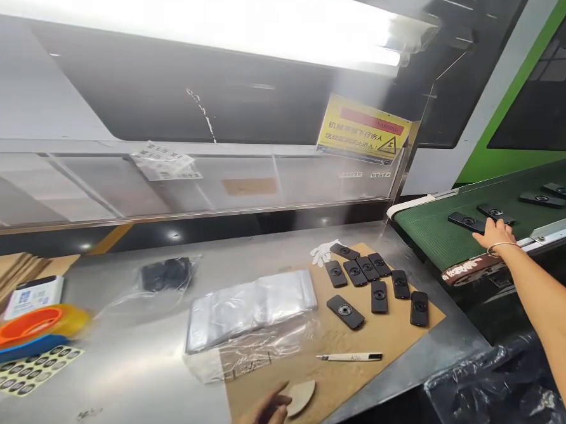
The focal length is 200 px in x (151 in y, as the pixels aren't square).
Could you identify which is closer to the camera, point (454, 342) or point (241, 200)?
point (454, 342)

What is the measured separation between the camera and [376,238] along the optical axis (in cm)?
80.9

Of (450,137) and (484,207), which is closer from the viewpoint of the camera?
(484,207)

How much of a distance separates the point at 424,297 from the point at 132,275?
91.9 cm

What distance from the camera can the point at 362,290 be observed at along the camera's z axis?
2.025 feet

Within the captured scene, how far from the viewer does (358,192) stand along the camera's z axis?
2.551 ft

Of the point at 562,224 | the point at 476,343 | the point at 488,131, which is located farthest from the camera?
the point at 488,131

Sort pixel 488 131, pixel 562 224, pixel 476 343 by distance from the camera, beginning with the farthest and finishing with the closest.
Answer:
pixel 488 131 > pixel 476 343 > pixel 562 224

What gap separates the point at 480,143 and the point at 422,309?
2.907 feet

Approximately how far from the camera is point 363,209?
146.9cm

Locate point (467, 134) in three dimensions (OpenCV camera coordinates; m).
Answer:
(0.675, -0.407, 0.575)

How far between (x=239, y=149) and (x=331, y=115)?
0.279 meters

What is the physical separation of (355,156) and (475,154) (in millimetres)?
578

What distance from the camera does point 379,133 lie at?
0.580m

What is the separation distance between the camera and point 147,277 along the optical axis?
87.0 centimetres

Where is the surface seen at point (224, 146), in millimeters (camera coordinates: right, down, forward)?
(-139, -231, 647)

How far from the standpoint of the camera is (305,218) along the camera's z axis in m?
1.552

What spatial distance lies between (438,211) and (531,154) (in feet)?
2.207

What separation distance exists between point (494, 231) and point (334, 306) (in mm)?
517

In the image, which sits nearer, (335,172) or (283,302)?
(283,302)

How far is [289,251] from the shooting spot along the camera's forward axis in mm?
842

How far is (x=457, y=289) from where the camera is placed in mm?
700

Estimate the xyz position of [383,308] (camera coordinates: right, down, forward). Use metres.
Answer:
(0.282, 0.386, 0.545)
